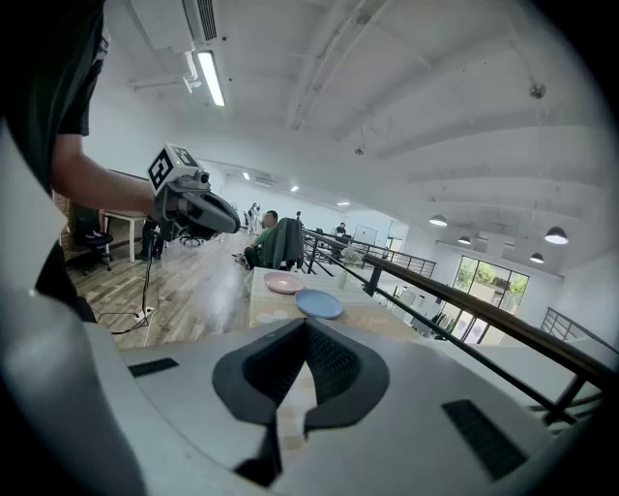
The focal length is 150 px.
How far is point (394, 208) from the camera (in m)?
4.560
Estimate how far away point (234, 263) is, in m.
3.014
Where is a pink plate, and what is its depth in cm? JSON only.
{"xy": [283, 284], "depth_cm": 87.3}
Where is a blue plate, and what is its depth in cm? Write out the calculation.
Position in the image: (318, 304)
Opposite edges: (295, 300), (343, 308)
Span in the image = sqrt((343 - 295)^2 + (308 - 300)^2) = 49 px
True span ≈ 24.2 cm
Distance = focal length * true span / span in the image = 150 * 24.2 / 49 = 74.1 cm
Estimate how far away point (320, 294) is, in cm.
80.8
